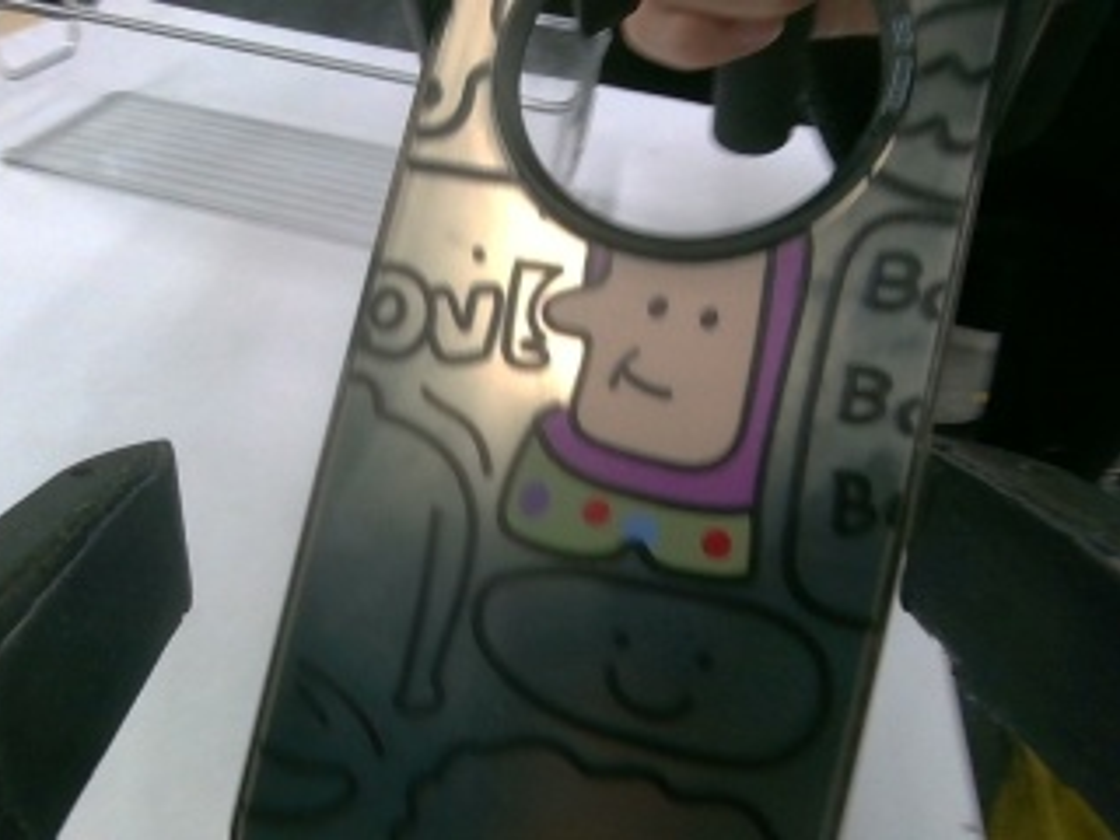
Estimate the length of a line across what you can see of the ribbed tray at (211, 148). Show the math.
Physical span ≈ 14.9 cm
Edges: (53, 127), (371, 195)
Span in the image = sqrt((371 - 53)^2 + (195 - 127)^2) = 325 px
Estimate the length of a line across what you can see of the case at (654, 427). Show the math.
Physical span ≈ 7.7 cm
Edges: (349, 357), (911, 487)
Span in the image = sqrt((911 - 349)^2 + (487 - 357)^2) = 577 px
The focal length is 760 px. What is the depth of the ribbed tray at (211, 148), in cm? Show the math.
Distance from the camera = focal length * physical span / span in the image = 760 * 14.9 / 325 = 34.8 cm
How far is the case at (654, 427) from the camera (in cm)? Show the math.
Distance from the camera = focal length * physical span / span in the image = 760 * 7.7 / 577 = 10.1 cm
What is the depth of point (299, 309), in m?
0.28
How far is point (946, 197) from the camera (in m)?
0.10
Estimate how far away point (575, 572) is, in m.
0.11
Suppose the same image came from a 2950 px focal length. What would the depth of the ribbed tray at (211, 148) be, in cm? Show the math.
Distance from the camera = focal length * physical span / span in the image = 2950 * 14.9 / 325 = 135.2 cm
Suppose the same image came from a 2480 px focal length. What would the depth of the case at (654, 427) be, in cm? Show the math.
Distance from the camera = focal length * physical span / span in the image = 2480 * 7.7 / 577 = 33.1 cm
